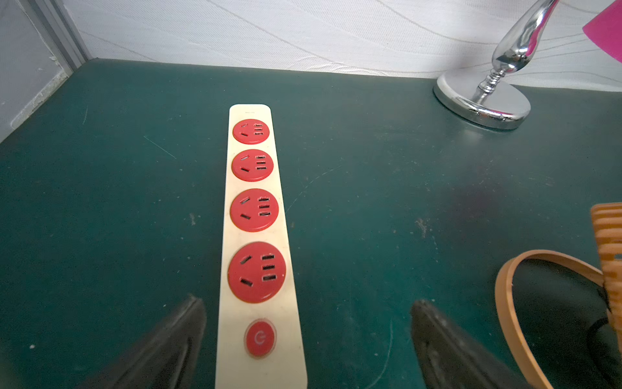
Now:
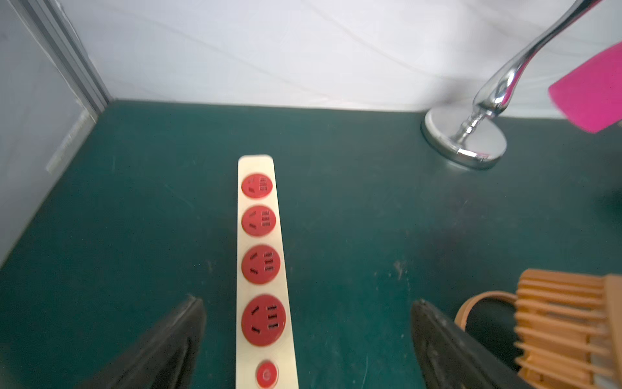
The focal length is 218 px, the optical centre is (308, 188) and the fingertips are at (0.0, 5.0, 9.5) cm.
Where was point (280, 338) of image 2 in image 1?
[278, 293]
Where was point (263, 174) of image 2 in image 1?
[259, 120]
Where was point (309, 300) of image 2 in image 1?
[315, 257]
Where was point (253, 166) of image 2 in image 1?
[247, 113]
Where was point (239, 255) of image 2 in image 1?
[227, 200]
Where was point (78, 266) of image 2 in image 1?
[29, 218]
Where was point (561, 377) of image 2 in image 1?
out of view
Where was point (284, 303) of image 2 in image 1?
[284, 252]
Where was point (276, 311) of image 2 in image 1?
[273, 261]
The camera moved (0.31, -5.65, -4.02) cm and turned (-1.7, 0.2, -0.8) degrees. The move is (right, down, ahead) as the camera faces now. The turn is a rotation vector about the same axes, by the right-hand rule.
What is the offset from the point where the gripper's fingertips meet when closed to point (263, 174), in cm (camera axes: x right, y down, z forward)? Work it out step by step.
In image 1: (259, 120)
Lens distortion: small
Corrected for the turn = (259, 120) rotated by (1.7, -0.2, 0.8) degrees = (259, 112)
Disparity in y = 112 - 174 = -62 px
Pixels from centre = 112 - 188 = -76 px
Depth = (focal length · move down - pixels from centre · move ahead) / disparity = (218 · (-5.65) - (-76) · (-4.02)) / (-62) = (-1231.7 - 305.52) / (-62) = -1537.22 / (-62) = 24.8 cm
Right of the camera = (x - centre x) · depth / focal length = (263 - 308) · 24.8 / 218 = -5.1 cm
Down from the camera = (y - centre y) · depth / focal length = (174 - 188) · 24.8 / 218 = -1.6 cm
From the fingertips = (right, down, depth) - fingertips = (-5.1, -1.6, 24.8) - (0.0, 5.0, 9.5) = (-5.1, -6.6, 15.3) cm
Would closing now pinch that exact spot? no
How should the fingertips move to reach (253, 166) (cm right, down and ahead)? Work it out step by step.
In image 1: (247, 113)
Lens distortion: small
Corrected for the turn = (247, 113) rotated by (1.7, -0.2, 0.8) degrees = (247, 105)
Disparity in y = 105 - 166 = -61 px
Pixels from centre = 105 - 188 = -83 px
Depth = (focal length · move down - pixels from centre · move ahead) / disparity = (218 · (-5.65) - (-83) · (-4.02)) / (-61) = (-1231.7 - 333.66) / (-61) = -1565.36 / (-61) = 25.7 cm
Right of the camera ≈ -6.5 cm
Down from the camera ≈ -2.4 cm
From the fingertips = (right, down, depth) - fingertips = (-6.5, -2.4, 25.7) - (0.0, 5.0, 9.5) = (-6.5, -7.4, 16.2) cm
Would closing now pinch that exact spot? no
